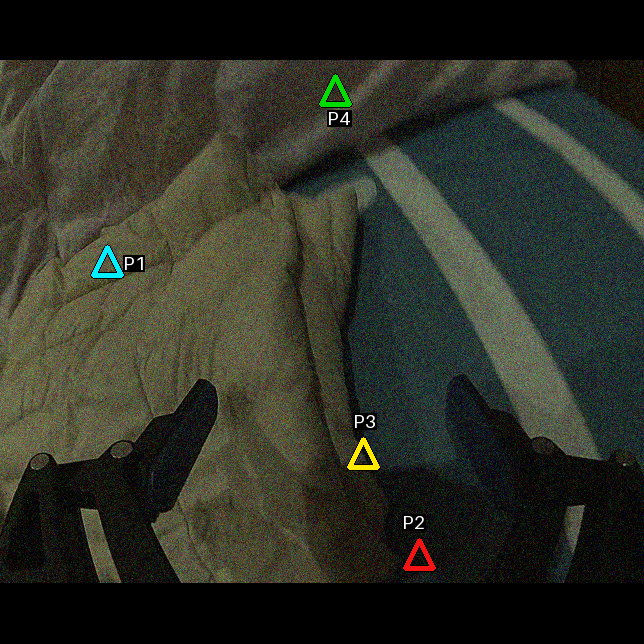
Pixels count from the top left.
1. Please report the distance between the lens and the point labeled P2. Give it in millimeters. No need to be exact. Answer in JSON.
{"result_mm": 119}
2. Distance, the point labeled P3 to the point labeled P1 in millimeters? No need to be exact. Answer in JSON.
{"result_mm": 255}
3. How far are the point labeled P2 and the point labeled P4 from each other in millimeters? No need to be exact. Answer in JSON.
{"result_mm": 295}
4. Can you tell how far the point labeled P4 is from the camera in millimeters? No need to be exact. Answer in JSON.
{"result_mm": 198}
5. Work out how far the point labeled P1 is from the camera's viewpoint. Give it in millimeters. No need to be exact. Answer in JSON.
{"result_mm": 239}
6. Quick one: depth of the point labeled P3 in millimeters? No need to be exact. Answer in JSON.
{"result_mm": 150}
